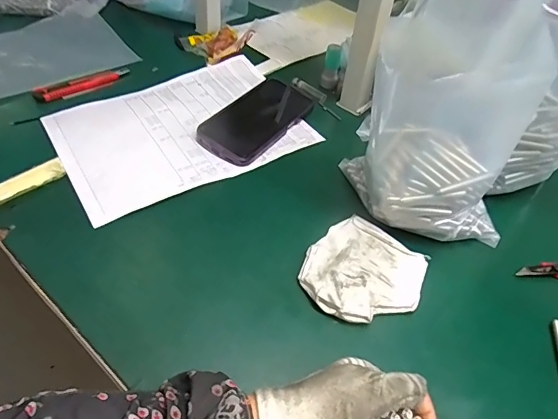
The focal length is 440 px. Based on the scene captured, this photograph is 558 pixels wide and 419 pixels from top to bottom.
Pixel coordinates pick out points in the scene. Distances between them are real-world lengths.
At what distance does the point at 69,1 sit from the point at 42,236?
563 mm

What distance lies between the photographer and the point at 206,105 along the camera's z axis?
23.20 inches

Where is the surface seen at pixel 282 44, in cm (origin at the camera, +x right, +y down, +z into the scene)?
(0.5, -28.4, 76.0)

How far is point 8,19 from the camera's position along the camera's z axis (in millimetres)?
778

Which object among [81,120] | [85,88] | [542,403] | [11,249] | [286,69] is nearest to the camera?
[542,403]

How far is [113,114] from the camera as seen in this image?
545mm

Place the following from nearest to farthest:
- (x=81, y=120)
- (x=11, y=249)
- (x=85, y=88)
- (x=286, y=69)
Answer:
(x=11, y=249), (x=81, y=120), (x=85, y=88), (x=286, y=69)

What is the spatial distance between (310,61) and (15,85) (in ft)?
1.46

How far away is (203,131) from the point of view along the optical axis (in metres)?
0.54

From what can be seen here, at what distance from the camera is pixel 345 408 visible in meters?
0.27

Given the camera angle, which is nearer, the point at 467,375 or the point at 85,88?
the point at 467,375

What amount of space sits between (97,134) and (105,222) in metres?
0.12

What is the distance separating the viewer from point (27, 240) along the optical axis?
0.42 m

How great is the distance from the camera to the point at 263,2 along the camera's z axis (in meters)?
0.92

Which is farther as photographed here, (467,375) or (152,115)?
(152,115)

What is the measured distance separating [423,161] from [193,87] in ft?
1.14

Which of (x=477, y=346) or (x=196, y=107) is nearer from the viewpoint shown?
(x=477, y=346)

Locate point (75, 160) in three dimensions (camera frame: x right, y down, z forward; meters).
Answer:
(-0.230, -0.056, 0.500)

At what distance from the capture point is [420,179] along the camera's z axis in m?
0.43

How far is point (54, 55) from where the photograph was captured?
2.372 ft

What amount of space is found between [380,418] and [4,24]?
34.17 inches

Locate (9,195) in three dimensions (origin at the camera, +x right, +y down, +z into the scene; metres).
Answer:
(-0.279, -0.014, 0.457)

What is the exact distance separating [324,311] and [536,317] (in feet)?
0.65
